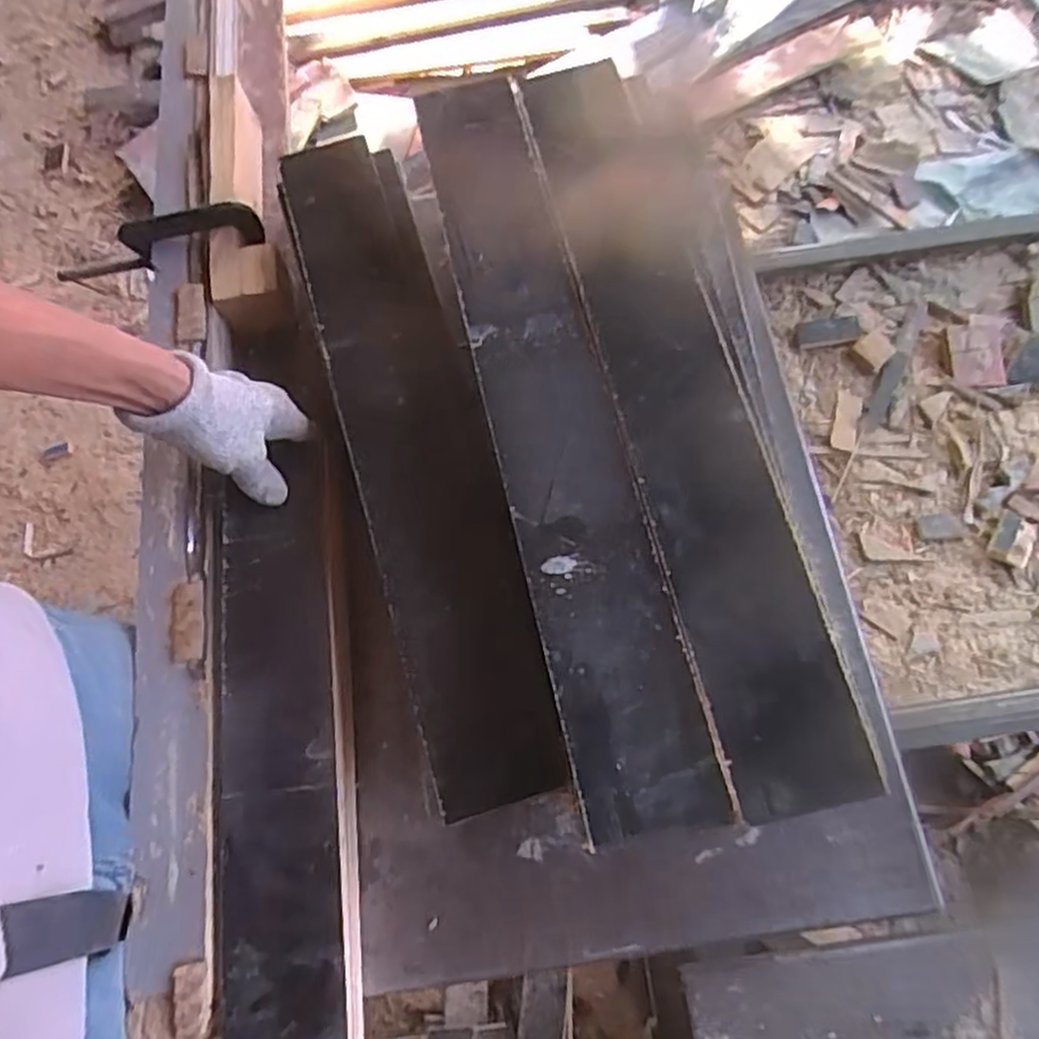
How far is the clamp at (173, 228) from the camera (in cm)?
68.5
